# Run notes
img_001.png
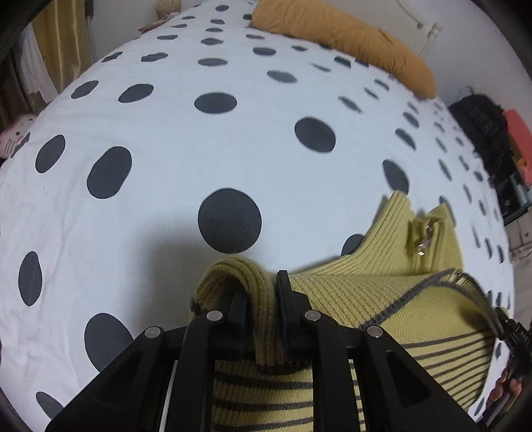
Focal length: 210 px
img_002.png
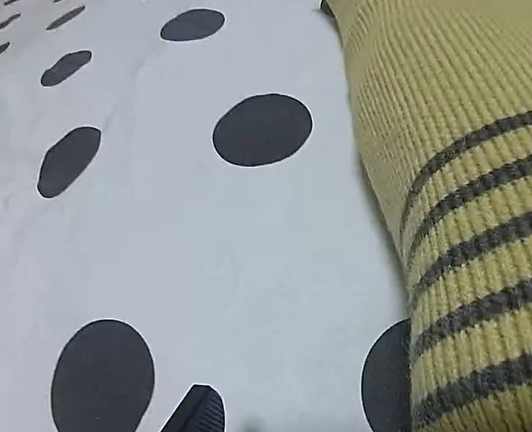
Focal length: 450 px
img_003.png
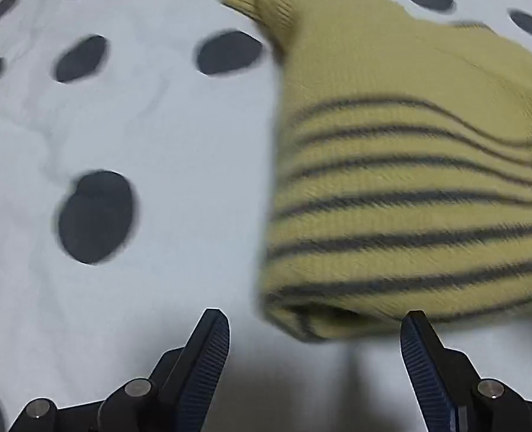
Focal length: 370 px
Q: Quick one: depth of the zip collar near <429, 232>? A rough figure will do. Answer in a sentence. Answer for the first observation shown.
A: From where the picture was taken, the zip collar near <429, 232> is about 19 cm away.
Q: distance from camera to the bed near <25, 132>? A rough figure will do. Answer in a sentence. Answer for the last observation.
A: From the lens, the bed near <25, 132> is about 25 cm away.
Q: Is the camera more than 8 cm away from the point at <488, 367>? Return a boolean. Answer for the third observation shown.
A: true
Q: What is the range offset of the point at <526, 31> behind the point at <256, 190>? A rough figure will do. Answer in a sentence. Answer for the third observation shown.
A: The offset in depth of the point at <526, 31> relative to the point at <256, 190> is 9 cm.
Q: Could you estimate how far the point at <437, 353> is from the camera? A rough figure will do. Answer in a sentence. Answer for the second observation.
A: Seen from the camera, the point at <437, 353> lies at a depth of 9 cm.
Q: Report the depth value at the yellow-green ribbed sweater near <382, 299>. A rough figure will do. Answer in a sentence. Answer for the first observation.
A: The z-distance from the camera to the yellow-green ribbed sweater near <382, 299> is 13 cm.
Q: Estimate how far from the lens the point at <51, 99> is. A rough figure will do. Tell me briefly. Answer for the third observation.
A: The point at <51, 99> sits 26 cm from the camera.
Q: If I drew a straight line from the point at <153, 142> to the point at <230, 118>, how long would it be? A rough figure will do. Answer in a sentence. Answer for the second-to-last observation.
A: The point at <153, 142> and the point at <230, 118> are 5 cm apart.
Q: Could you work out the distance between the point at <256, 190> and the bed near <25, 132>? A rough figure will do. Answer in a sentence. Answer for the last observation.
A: The point at <256, 190> and the bed near <25, 132> are 20 cm apart.
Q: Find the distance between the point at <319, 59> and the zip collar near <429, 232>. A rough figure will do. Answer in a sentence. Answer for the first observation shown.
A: The distance separating the point at <319, 59> and the zip collar near <429, 232> is roughly 52 cm.
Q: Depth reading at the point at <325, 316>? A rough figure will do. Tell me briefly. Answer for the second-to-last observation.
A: The point at <325, 316> is at a depth of 17 cm.
